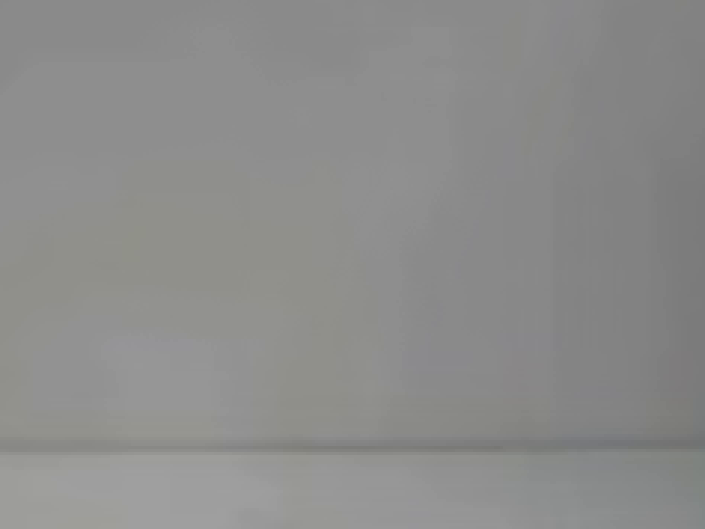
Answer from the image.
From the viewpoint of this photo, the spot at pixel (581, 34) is 66.3 cm away.
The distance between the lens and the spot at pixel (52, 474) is 68.4 cm.
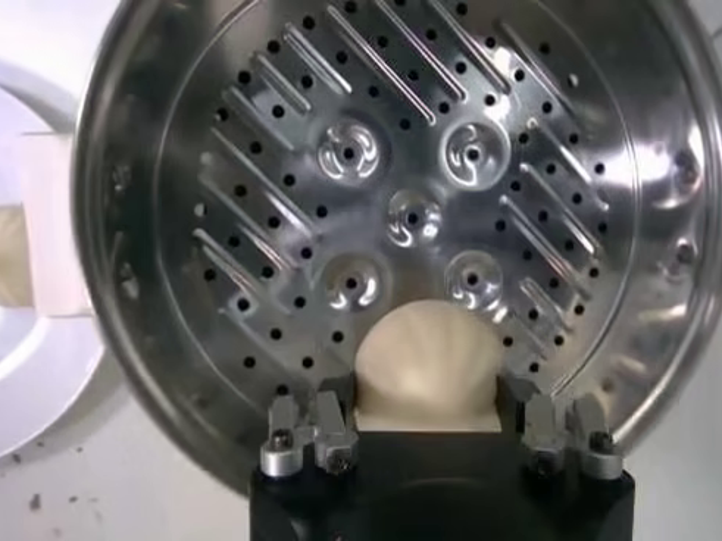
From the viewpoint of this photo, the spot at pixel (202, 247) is 27.3 cm away.
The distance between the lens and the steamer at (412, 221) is 27.5 cm.
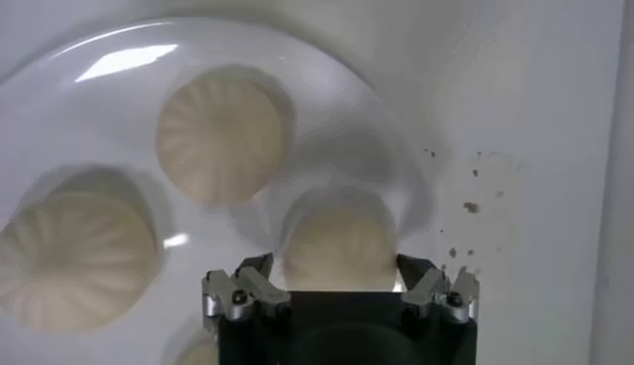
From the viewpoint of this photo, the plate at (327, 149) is 23.8 cm away.
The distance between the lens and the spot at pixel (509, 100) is 28.3 cm.
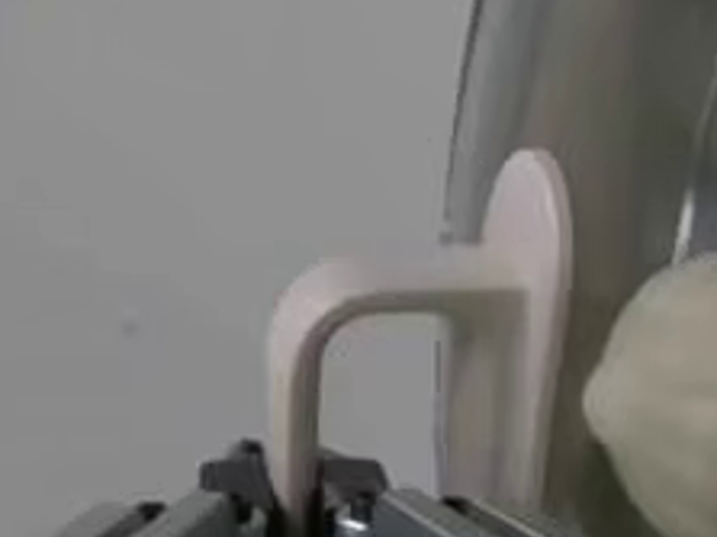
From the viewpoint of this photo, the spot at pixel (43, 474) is 56.6 cm away.
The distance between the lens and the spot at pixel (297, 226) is 56.4 cm.
